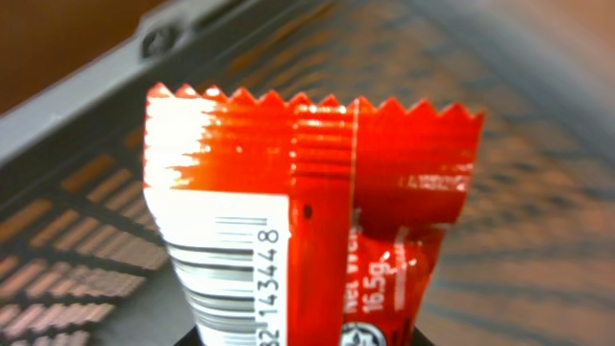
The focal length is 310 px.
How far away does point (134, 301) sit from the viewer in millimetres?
315

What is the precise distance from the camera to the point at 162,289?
0.321 meters

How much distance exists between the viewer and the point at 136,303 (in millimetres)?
315

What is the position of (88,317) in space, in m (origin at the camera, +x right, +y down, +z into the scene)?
(-0.208, 0.137, 0.293)

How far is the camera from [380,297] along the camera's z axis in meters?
0.060

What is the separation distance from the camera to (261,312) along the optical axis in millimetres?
58

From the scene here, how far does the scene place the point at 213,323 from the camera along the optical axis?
0.195ft

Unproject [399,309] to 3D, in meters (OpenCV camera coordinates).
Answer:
(0.018, 0.027, 0.061)

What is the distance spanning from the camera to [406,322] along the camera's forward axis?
61 mm

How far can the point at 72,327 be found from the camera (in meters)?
0.291

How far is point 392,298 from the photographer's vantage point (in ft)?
0.198

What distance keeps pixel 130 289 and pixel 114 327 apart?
37mm

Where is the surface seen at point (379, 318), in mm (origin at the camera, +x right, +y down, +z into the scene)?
(14, 29, 62)
